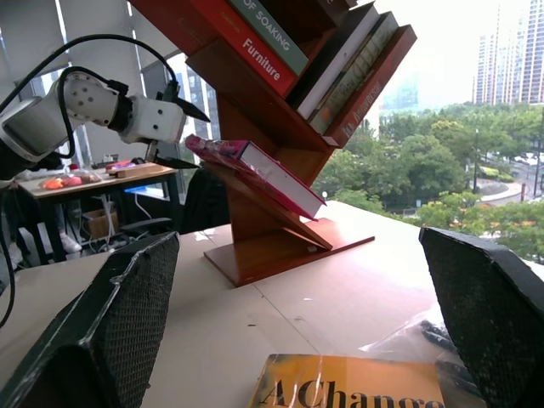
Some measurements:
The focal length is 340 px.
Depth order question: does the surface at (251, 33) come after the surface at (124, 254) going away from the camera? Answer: Yes.
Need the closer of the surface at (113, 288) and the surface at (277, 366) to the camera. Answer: The surface at (113, 288).
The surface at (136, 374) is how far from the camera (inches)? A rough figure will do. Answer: 3 inches.
